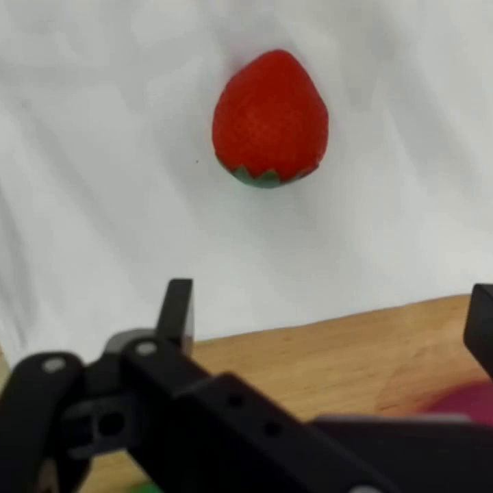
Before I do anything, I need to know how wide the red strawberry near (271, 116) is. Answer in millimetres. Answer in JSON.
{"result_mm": 45}
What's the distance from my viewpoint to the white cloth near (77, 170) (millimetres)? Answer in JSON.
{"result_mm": 223}
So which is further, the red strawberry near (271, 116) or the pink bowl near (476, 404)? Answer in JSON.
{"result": "pink bowl"}
